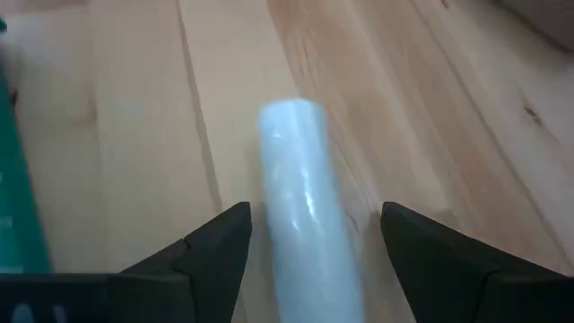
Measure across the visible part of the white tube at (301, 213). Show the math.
True span ~ 2.6 cm
Edge pixels: (267, 217), (342, 209)
Span in pixels = sqrt((342 - 267)**2 + (217 - 209)**2) = 75 px
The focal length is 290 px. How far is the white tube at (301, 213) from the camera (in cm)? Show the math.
Depth = focal length * true span / span in pixels = 290 * 2.6 / 75 = 10.1 cm
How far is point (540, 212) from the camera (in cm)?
11.5
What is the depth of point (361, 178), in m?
0.115
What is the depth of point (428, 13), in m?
0.146
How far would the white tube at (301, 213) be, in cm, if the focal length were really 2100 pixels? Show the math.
Depth = focal length * true span / span in pixels = 2100 * 2.6 / 75 = 72.8 cm
